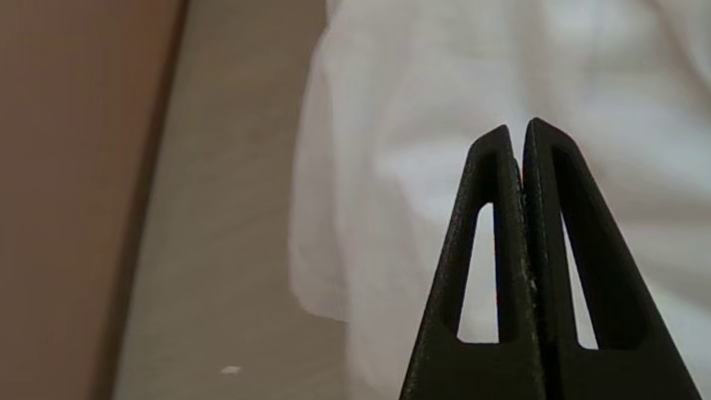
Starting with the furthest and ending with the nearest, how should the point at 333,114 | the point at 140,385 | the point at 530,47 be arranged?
the point at 140,385, the point at 333,114, the point at 530,47

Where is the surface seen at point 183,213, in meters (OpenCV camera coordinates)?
(-0.299, 0.024, 1.234)

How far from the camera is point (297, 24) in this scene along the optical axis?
148.2cm

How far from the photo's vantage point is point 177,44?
1649 millimetres

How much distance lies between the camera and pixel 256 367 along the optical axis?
947 millimetres

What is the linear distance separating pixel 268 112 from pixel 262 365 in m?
0.552

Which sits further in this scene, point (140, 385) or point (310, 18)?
point (310, 18)

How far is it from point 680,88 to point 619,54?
2.3cm

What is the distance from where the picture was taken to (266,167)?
1.216 meters

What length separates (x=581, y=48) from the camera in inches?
8.15

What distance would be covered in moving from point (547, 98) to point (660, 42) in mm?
42

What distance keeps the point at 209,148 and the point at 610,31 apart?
3.889 feet

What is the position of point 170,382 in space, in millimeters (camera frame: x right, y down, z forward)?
(-261, 263, 1005)

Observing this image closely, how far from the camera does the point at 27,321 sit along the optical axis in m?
0.977

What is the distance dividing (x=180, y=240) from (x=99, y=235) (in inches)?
5.00

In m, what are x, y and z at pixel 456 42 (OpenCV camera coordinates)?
(0.039, -0.061, 0.247)

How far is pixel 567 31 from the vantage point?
20.9 centimetres

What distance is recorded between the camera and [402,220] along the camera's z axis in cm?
26.4

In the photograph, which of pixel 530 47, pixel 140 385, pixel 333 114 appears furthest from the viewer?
pixel 140 385

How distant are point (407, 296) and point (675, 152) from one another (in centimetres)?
12.1

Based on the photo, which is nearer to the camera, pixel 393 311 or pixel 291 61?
pixel 393 311

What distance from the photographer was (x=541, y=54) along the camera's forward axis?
8.53 inches

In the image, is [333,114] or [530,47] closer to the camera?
[530,47]
